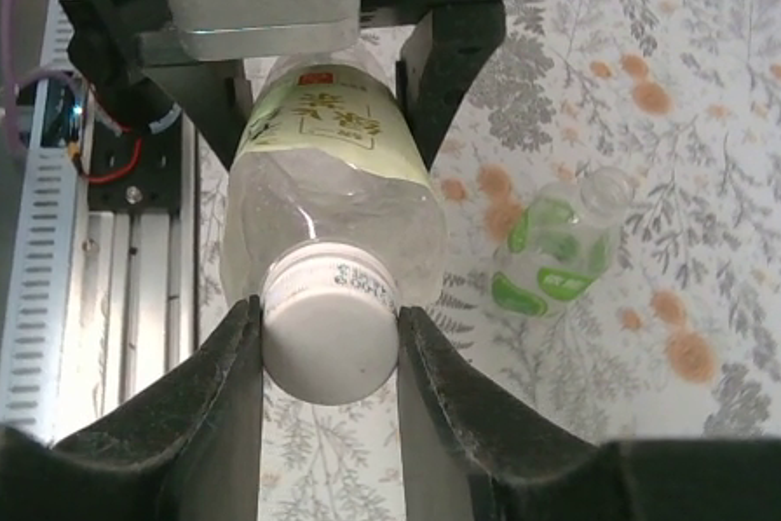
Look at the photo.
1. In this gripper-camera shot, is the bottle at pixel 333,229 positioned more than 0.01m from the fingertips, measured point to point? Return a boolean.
True
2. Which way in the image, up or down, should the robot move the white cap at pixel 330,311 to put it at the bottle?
Up.
